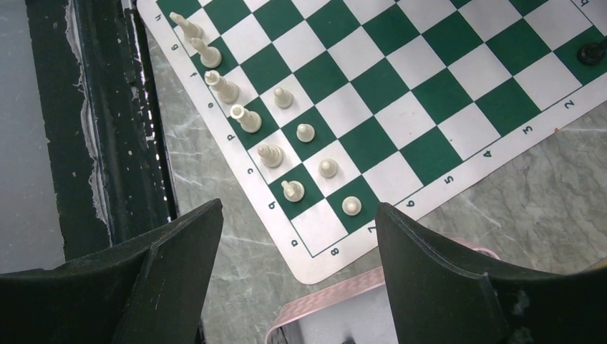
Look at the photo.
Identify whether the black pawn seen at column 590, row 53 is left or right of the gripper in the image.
Right.
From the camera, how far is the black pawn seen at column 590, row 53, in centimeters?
~24.0 cm.
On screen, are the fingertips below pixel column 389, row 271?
No.
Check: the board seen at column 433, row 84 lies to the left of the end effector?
No.
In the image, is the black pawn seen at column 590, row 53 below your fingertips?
No.
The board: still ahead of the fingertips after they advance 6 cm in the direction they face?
Yes.
